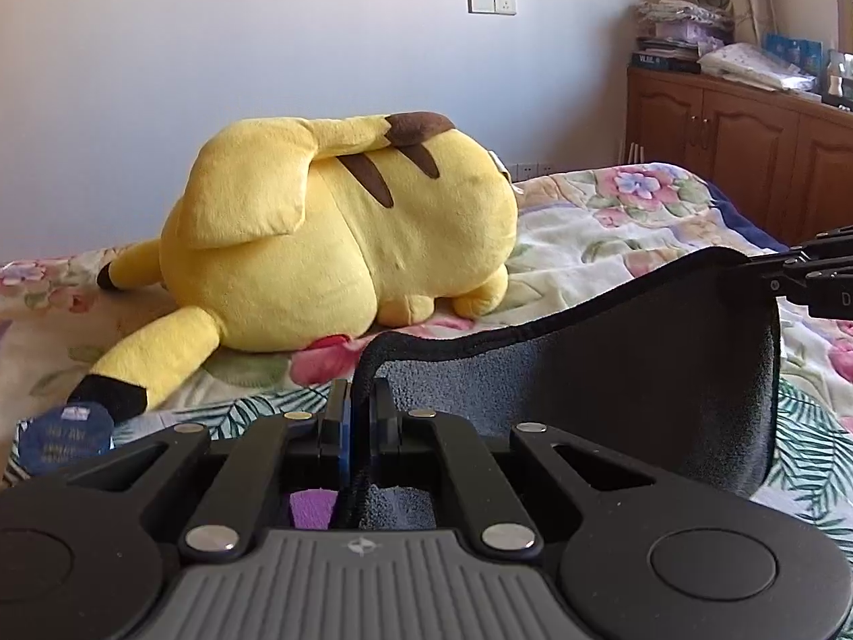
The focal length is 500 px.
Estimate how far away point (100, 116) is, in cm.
126.7
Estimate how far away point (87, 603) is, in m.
0.042
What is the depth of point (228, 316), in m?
0.444
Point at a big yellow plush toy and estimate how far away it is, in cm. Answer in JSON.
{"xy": [300, 232], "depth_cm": 46.2}
